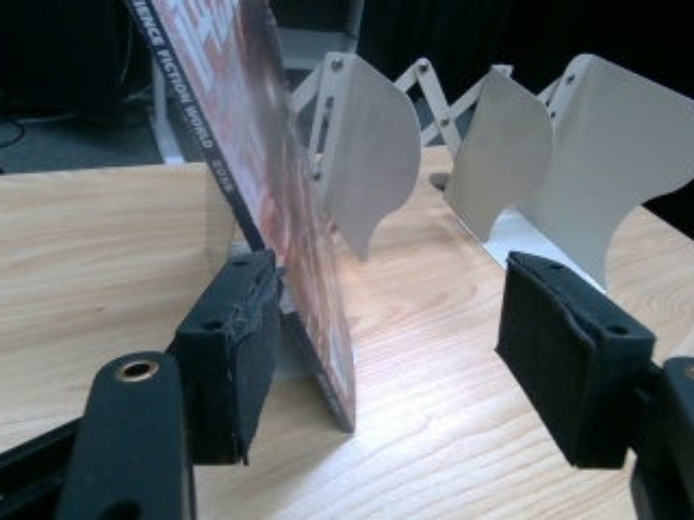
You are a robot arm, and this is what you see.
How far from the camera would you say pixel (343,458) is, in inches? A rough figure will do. 10 inches
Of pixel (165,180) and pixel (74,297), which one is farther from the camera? Pixel (165,180)
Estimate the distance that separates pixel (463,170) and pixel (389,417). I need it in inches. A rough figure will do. 10 inches
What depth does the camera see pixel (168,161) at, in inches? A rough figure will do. 61 inches
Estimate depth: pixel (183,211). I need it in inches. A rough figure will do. 16 inches
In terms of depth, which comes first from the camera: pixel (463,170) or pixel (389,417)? Pixel (389,417)
